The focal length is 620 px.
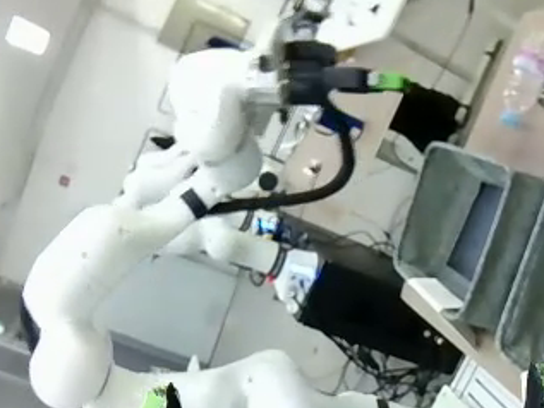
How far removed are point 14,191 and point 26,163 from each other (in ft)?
0.82

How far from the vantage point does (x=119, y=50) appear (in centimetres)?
533.3

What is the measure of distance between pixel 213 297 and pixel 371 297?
3481 millimetres

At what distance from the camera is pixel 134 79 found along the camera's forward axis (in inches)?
211.43

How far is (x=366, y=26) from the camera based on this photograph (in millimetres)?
2227

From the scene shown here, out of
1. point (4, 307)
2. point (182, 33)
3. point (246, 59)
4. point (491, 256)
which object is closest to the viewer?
point (491, 256)

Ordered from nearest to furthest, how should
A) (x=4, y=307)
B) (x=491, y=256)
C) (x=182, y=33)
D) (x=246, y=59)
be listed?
(x=491, y=256), (x=246, y=59), (x=4, y=307), (x=182, y=33)

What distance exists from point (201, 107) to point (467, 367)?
26.12 inches

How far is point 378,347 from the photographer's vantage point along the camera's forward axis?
1992 millimetres

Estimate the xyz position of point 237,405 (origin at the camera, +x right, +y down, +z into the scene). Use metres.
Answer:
(-0.055, 0.300, 0.906)

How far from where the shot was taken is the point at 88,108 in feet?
17.43

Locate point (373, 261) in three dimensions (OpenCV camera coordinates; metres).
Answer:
(0.350, 0.199, 2.154)

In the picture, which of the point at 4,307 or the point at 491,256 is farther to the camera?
the point at 4,307

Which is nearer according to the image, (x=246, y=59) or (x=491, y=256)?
(x=491, y=256)

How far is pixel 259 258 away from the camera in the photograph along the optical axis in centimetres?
208.0

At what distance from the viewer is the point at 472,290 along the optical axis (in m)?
0.76

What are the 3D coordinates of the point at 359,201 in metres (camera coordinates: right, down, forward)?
(0.338, -0.011, 2.419)

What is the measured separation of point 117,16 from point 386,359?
4.16 meters

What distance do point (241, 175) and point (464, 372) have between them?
22.07 inches

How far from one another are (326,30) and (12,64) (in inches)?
85.24

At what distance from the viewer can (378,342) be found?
6.518 ft

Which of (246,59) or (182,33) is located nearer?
(246,59)

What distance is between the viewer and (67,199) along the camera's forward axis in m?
5.31
